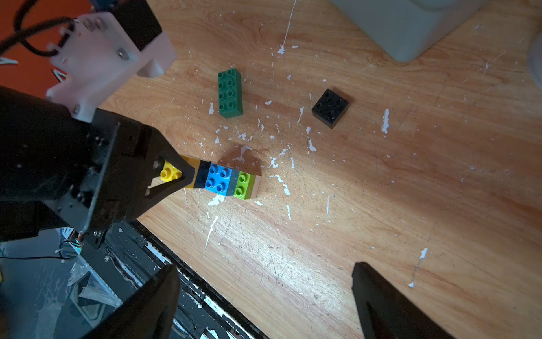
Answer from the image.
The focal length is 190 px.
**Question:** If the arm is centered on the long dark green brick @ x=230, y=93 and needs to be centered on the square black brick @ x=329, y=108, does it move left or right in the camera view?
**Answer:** right

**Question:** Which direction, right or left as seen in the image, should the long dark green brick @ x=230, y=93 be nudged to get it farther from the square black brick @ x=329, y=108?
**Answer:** left

